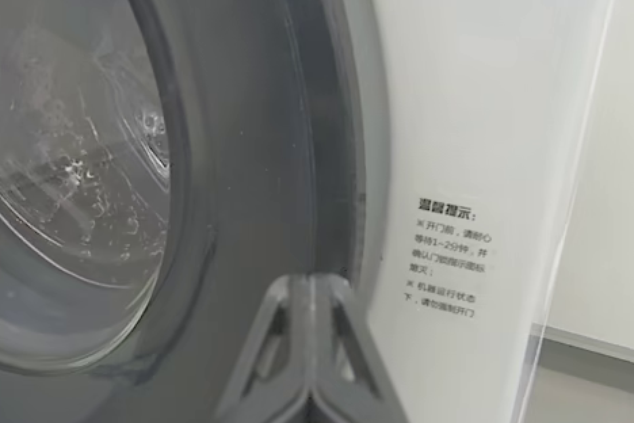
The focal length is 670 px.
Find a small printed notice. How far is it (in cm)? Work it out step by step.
Pixel: (454, 243)
Opposite edges: (443, 314), (457, 204)
Size in pixels = √((457 − 443)² + (314 − 204)²) = 111 px
Actual size ≈ 4.8 cm
Depth = focal length × actual size / size in pixels = 670 × 4.8 / 111 = 29.0 cm
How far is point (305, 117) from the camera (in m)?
0.221
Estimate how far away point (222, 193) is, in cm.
25.0
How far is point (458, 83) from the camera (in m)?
0.252
